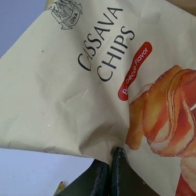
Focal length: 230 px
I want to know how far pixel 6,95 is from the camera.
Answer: Approximately 13.5 cm
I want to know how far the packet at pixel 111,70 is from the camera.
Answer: Approximately 14.9 cm
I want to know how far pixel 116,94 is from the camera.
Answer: Approximately 14.3 cm
